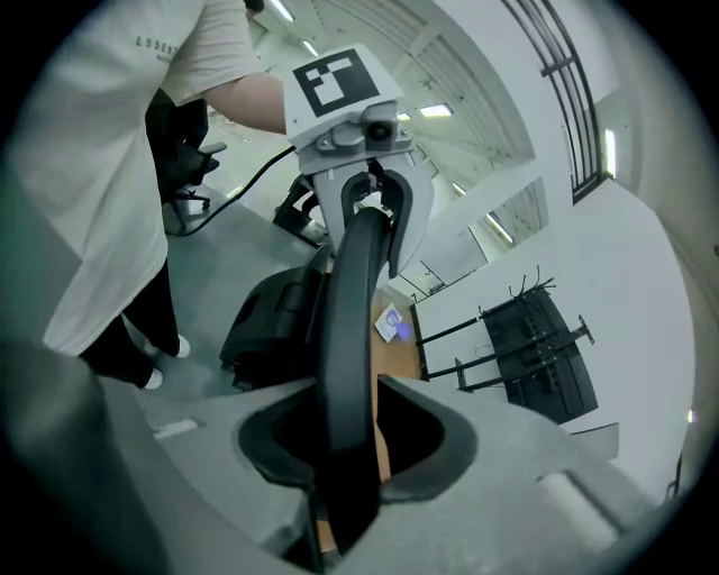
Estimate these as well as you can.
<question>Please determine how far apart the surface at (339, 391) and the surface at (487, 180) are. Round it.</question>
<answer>That's roughly 206 cm.</answer>
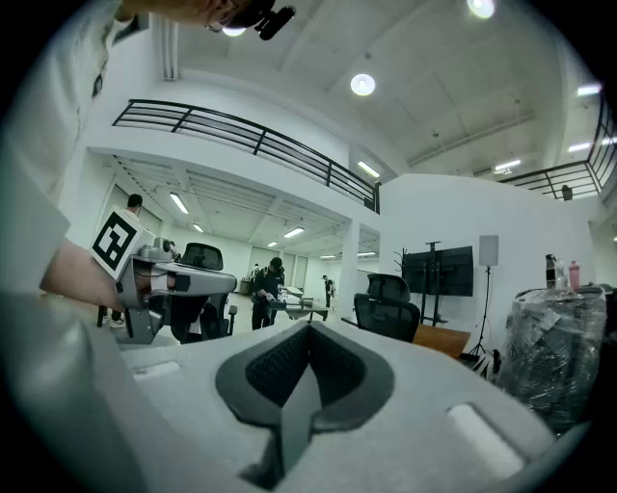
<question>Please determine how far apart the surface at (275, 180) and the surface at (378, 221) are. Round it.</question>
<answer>That's roughly 247 cm.</answer>
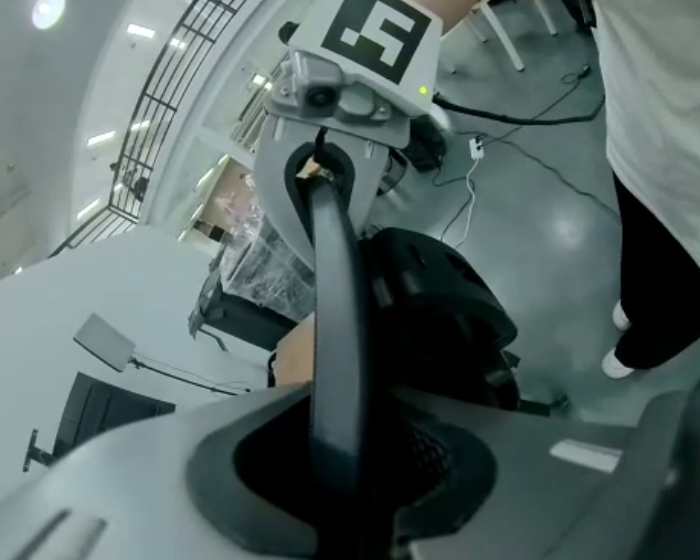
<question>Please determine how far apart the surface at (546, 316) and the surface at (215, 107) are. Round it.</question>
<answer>That's roughly 503 cm.</answer>
